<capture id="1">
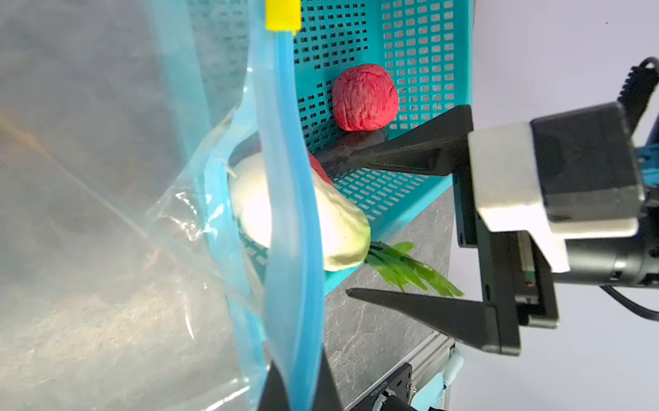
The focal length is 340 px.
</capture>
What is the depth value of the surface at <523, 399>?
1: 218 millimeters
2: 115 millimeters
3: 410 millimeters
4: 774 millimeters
4
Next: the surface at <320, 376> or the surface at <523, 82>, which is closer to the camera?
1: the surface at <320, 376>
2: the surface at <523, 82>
1
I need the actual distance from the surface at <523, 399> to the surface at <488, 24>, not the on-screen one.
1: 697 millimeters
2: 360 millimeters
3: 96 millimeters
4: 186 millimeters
1
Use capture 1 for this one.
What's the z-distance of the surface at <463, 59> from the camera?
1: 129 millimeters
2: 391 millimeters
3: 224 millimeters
2
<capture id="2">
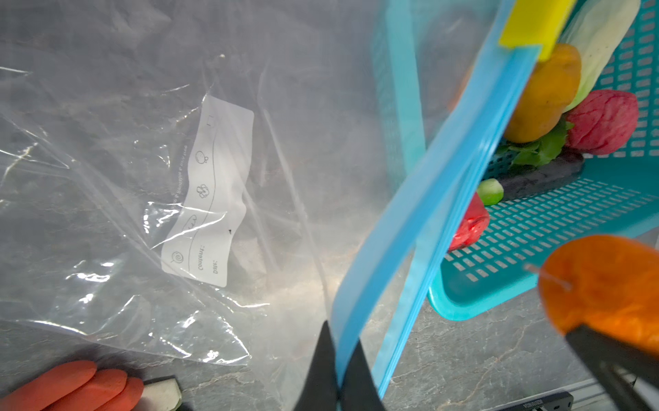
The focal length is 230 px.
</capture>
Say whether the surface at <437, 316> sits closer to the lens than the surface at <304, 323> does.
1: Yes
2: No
2
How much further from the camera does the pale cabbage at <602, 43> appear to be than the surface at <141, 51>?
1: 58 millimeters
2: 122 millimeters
1
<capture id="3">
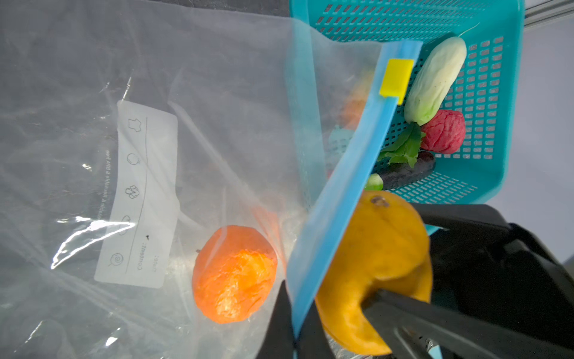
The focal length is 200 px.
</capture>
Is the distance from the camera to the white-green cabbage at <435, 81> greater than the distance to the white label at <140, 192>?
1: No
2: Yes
2
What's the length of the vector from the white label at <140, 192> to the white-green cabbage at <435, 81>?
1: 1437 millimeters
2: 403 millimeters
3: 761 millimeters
2
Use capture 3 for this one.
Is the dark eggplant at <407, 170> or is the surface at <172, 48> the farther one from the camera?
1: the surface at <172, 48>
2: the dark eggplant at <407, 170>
2
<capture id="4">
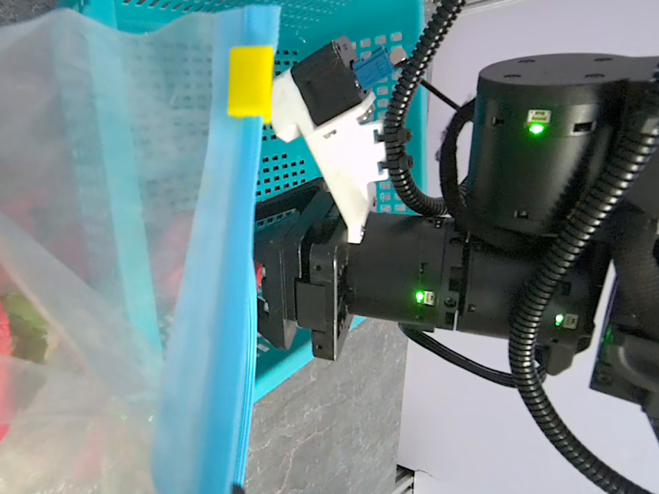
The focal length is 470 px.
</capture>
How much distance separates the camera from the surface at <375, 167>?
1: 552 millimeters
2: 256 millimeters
2
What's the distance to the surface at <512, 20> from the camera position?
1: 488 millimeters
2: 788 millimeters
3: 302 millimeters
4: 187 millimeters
2
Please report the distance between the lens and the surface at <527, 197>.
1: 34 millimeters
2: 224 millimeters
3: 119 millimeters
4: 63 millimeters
2
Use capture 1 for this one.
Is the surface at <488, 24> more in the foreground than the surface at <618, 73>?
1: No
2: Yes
1
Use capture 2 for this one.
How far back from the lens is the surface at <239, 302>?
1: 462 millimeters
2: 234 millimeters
2
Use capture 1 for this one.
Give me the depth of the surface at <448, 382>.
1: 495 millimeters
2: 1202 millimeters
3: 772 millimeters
3
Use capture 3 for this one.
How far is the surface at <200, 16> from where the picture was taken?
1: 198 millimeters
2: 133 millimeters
1
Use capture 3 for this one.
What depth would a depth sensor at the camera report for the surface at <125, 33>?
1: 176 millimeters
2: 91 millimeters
1
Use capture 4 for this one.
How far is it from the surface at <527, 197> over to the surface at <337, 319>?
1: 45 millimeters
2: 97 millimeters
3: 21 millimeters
2
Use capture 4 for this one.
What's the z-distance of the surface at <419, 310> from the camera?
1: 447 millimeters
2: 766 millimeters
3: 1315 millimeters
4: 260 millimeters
4
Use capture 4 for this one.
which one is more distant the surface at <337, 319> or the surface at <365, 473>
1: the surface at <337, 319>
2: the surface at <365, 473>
2
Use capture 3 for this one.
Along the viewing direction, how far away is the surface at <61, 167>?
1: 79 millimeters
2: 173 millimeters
2
